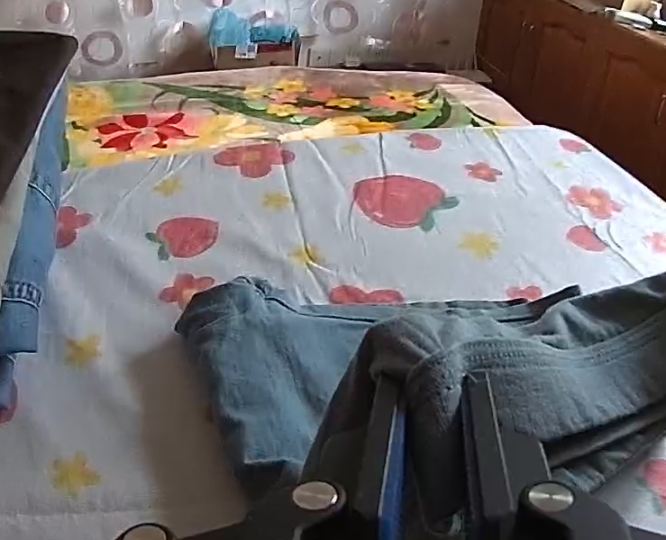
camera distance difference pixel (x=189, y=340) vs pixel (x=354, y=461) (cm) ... 19.9
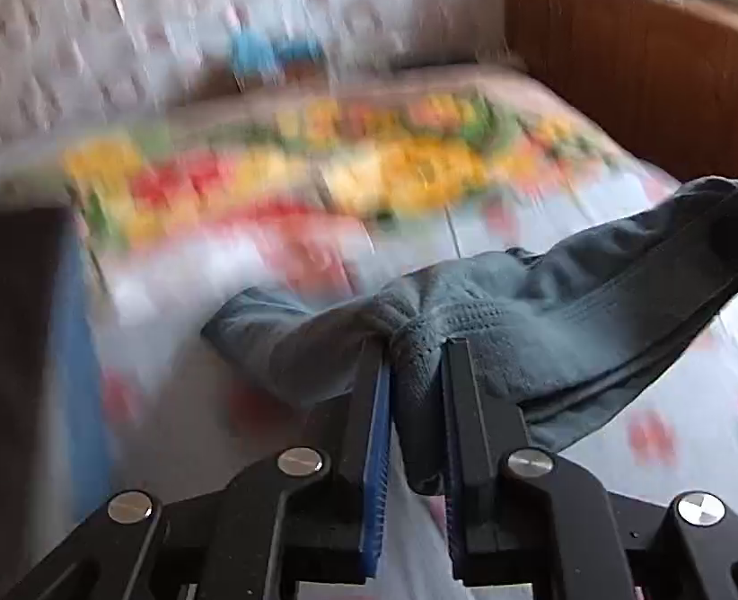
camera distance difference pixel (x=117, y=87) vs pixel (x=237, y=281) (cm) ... 131.5
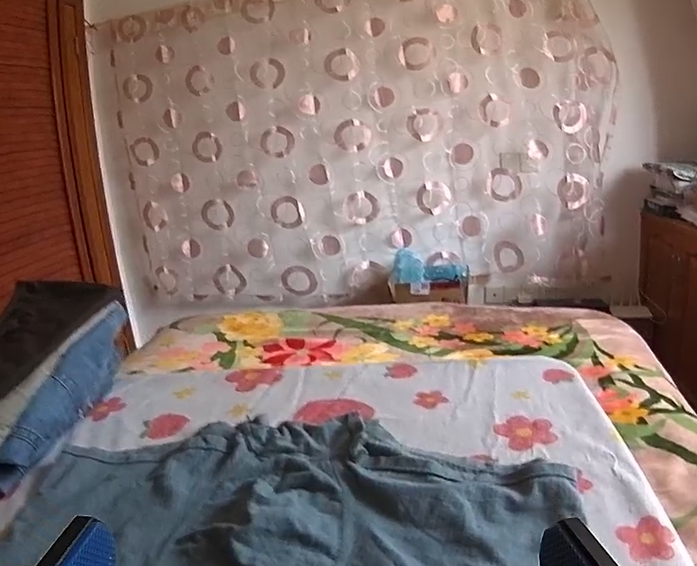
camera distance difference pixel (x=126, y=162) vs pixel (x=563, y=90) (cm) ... 33.0
